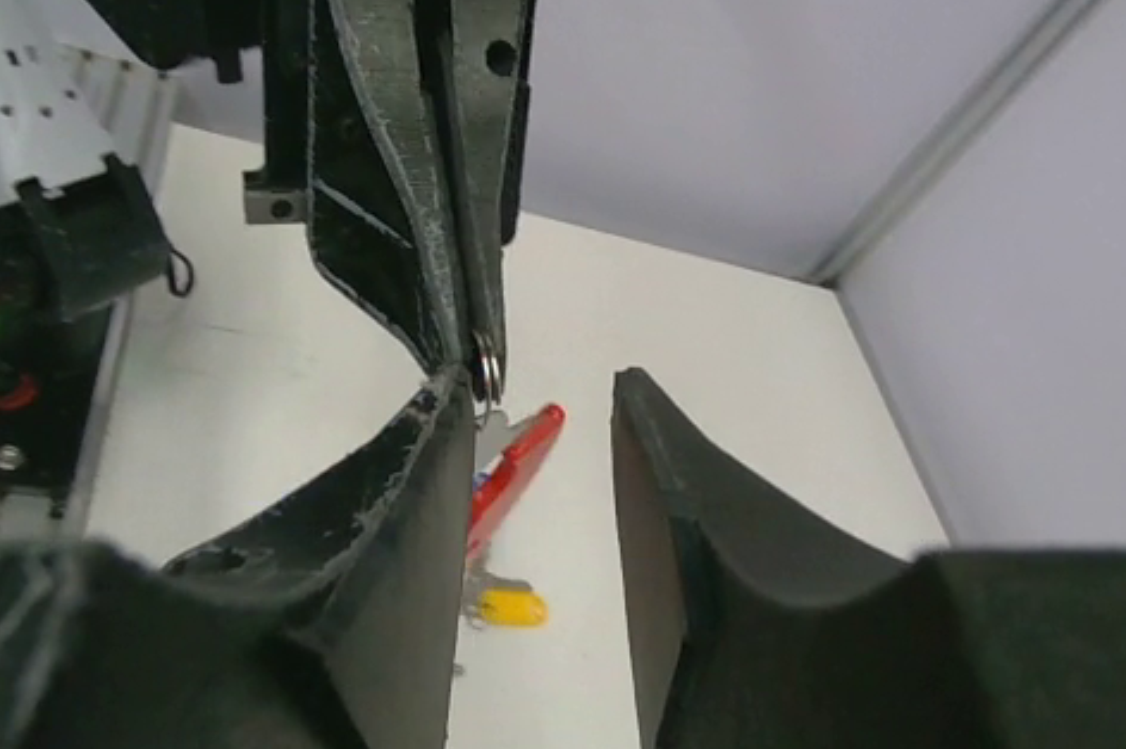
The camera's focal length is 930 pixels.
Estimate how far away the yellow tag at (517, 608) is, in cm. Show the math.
Actual span ≈ 4.4 cm
Edges: (478, 608), (545, 608)
Apparent span = 545 - 478 = 67 px
Depth = focal length * actual span / apparent span = 930 * 4.4 / 67 = 61.1 cm
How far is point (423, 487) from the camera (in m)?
0.10
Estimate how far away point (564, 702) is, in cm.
56.5
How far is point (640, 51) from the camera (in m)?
0.84
